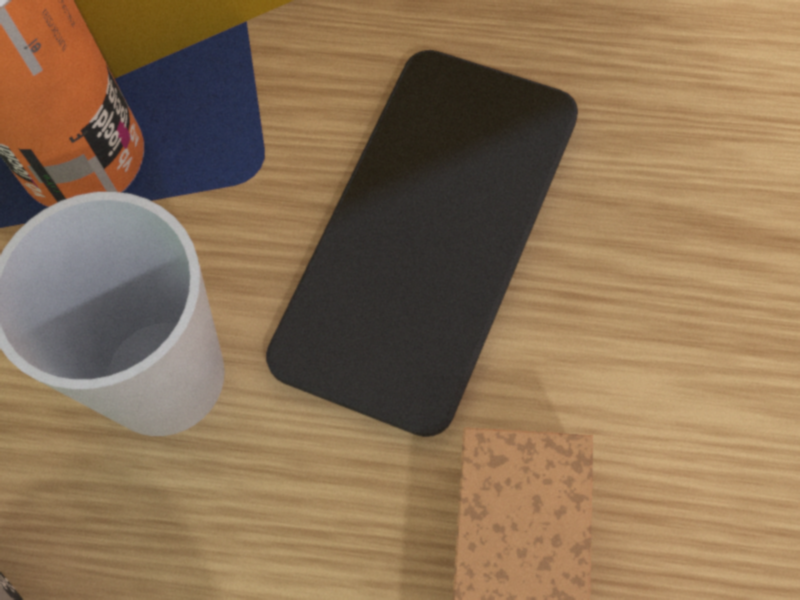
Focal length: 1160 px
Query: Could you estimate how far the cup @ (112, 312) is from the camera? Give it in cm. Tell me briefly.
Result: 43.4 cm from the camera.
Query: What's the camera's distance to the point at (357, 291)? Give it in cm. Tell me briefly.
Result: It's 44.7 cm away.
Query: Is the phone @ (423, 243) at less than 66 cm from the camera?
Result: yes
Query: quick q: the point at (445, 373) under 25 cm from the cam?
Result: no
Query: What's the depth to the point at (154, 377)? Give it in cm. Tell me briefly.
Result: That's 36.6 cm.
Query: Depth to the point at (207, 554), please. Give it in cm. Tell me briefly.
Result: 42.0 cm, roughly.
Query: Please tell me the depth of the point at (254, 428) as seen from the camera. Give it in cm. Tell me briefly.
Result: The camera is 43.7 cm from the point at (254, 428).
